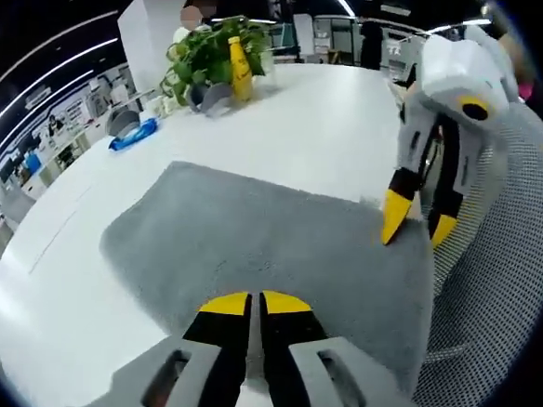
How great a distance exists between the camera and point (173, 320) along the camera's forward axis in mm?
131

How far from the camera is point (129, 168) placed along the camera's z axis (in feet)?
1.123

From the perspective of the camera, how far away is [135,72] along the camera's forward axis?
90.37 inches

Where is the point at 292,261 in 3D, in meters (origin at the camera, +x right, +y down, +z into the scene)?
(0.018, 0.051, 0.166)

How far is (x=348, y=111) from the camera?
40.8 cm

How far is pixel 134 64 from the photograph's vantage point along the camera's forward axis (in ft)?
7.106

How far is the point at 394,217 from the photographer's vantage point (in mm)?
149

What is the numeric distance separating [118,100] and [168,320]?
10.932 ft

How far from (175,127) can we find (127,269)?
1.395ft

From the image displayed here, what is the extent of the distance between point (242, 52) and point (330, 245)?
0.558 m

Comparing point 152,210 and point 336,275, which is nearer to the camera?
point 336,275

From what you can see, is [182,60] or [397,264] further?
[182,60]

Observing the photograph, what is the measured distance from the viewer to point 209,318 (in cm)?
7.3

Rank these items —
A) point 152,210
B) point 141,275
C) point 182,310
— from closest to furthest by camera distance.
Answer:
point 182,310 → point 141,275 → point 152,210

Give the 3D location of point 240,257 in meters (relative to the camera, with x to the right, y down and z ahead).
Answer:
(-0.028, 0.050, 0.173)

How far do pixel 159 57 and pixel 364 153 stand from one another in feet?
10.849

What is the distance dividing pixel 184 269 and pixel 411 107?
0.816 ft

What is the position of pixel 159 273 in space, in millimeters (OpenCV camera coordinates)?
(-111, 71, 165)

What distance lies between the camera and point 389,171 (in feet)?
0.793

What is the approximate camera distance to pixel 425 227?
17.0cm

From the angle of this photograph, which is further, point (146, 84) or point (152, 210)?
point (146, 84)

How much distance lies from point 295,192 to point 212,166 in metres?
0.141

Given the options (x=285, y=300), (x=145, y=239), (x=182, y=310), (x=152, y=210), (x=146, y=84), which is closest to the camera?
(x=285, y=300)
